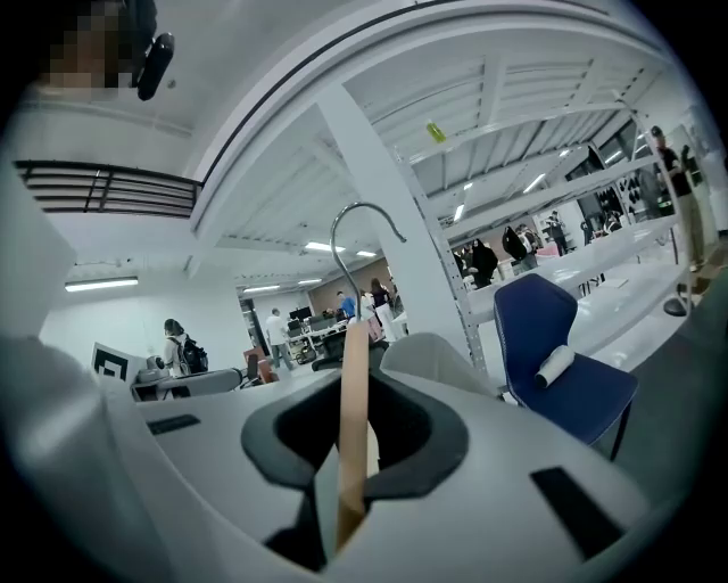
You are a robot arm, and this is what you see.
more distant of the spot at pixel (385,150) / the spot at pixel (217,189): The spot at pixel (217,189)
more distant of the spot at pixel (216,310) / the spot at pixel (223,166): The spot at pixel (216,310)
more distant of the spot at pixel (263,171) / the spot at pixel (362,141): The spot at pixel (263,171)
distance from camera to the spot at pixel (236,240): 7.8 ft
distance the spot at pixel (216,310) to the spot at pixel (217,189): 7.7 ft
